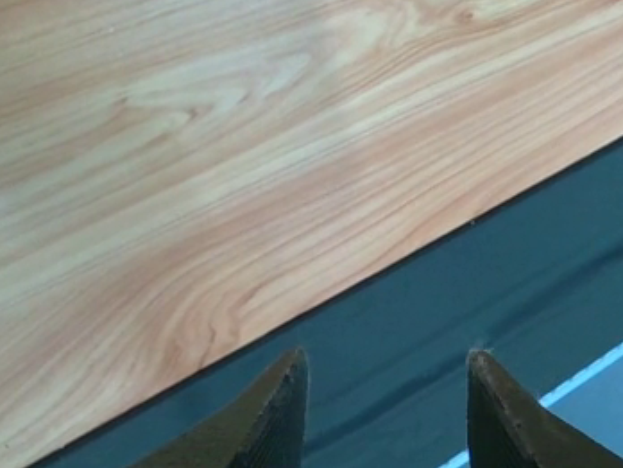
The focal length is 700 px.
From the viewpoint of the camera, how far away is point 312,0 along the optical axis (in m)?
0.186

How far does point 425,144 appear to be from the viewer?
8.89 inches

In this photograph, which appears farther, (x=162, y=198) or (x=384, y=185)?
(x=384, y=185)

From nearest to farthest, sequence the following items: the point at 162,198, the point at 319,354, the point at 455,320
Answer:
1. the point at 162,198
2. the point at 319,354
3. the point at 455,320

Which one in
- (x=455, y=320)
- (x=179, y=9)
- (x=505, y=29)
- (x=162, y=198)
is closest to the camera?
(x=179, y=9)

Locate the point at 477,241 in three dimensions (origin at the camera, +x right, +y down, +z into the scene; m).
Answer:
(0.062, 0.003, 0.256)

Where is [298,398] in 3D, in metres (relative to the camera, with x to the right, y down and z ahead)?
(-0.002, 0.029, 0.121)

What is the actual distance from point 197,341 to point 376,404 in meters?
0.084

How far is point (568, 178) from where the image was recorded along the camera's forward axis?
26.4 centimetres

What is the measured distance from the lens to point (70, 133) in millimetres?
175

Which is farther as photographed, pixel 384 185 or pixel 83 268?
pixel 384 185

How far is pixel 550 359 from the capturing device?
312 mm

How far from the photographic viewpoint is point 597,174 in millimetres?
270

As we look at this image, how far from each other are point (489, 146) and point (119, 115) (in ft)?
0.408

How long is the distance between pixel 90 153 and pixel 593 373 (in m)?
0.266

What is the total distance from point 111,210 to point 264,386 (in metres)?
0.090

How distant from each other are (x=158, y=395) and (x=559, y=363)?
189mm

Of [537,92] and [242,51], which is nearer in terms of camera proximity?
[242,51]

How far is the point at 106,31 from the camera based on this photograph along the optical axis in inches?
6.62

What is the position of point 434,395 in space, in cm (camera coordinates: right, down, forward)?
(5.1, 6.7, 28.3)

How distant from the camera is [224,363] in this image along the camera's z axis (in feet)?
0.752

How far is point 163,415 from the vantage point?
22.6cm

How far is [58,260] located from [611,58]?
0.197 metres
